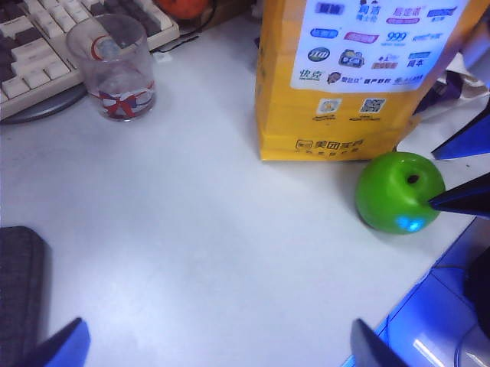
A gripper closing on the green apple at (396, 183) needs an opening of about 6.4 cm.
